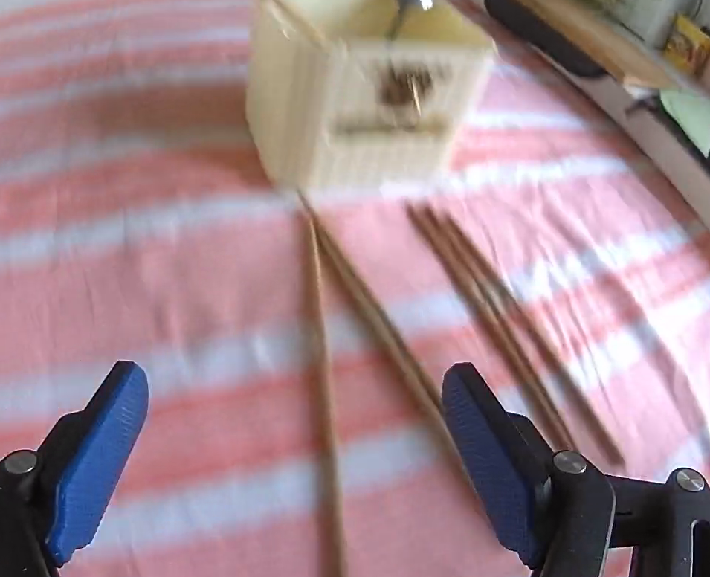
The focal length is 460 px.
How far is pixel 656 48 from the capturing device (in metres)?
0.76

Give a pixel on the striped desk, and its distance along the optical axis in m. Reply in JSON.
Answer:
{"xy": [36, 201], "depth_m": 0.269}

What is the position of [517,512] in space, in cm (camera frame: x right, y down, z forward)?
(3.1, 4.2, 7.4)

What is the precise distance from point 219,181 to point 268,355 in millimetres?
142

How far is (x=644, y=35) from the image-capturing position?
757 mm

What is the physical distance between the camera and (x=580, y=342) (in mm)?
316

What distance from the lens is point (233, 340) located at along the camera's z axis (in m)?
0.26

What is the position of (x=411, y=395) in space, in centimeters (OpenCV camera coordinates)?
(3.4, 6.2, 26.3)

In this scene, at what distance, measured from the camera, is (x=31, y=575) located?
44 millimetres

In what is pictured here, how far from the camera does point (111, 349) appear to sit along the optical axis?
0.763 feet

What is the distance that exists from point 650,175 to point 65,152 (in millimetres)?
638

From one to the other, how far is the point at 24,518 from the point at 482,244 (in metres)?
0.34

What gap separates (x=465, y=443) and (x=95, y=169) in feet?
1.05

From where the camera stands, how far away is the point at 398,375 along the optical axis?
0.879 ft

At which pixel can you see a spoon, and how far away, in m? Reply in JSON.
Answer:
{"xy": [410, 1], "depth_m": 0.326}

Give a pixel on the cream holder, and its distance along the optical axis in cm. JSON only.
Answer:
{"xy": [362, 90], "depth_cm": 26.9}

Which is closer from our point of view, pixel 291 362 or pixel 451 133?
pixel 291 362

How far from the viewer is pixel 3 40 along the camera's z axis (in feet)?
1.23

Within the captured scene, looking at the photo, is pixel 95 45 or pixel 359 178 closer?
pixel 359 178
